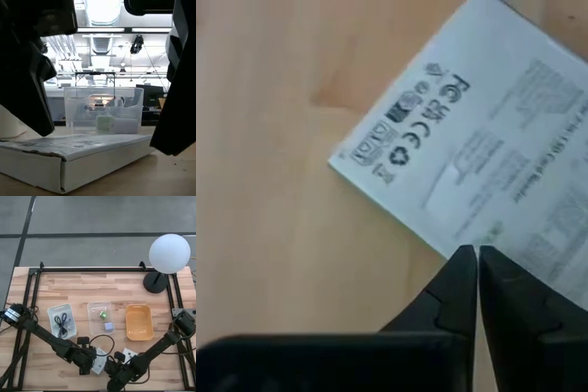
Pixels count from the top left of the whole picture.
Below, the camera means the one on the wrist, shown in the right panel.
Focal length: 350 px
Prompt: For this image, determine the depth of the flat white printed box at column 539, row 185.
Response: 10.8 cm from the camera.

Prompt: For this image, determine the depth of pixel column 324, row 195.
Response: 13.6 cm from the camera.

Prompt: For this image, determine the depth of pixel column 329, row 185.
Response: 13.7 cm from the camera.

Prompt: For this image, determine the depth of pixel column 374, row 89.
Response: 14.5 cm from the camera.

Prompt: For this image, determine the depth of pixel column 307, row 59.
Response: 15.2 cm from the camera.

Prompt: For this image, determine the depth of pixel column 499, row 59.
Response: 11.9 cm from the camera.

